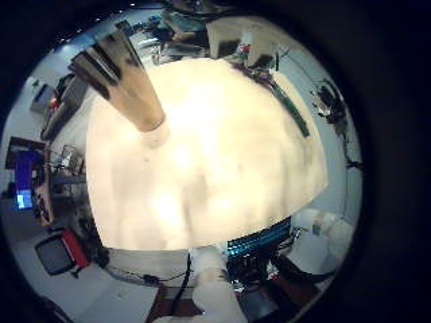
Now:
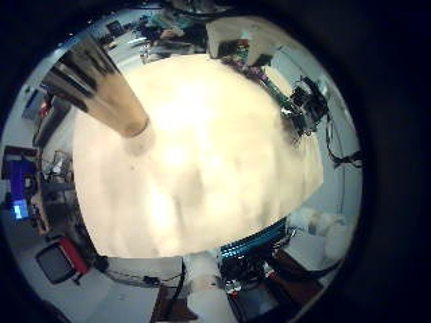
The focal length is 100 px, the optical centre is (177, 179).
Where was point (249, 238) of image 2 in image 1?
[255, 236]
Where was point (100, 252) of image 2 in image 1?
[105, 243]
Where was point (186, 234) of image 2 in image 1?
[194, 228]
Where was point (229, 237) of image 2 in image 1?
[236, 232]
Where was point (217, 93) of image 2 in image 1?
[228, 96]
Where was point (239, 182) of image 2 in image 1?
[246, 179]
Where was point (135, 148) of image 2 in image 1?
[150, 142]
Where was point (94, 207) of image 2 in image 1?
[104, 198]
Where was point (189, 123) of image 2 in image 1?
[202, 122]
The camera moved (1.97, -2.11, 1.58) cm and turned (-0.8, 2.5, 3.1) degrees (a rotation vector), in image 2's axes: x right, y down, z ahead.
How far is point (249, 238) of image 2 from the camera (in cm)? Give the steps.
Match in image 1: (255, 236)
Lens distortion: too large to triangulate
Depth ≈ 31.0 cm
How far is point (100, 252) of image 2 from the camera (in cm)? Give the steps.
Match in image 1: (105, 243)
Lens distortion: too large to triangulate
Depth ≈ 29.4 cm
